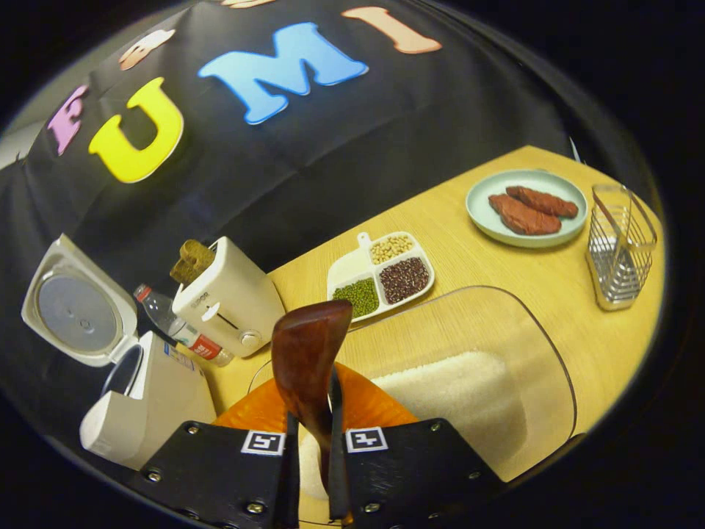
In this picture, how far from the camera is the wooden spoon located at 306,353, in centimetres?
Maybe 7.5 cm.
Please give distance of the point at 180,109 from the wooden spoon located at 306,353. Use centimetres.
67.8 cm
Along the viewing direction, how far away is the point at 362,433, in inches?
Close to 2.5 in.
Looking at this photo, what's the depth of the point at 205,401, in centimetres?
That's 23.8 cm.
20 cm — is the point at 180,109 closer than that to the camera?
no
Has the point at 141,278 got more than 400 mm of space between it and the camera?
yes
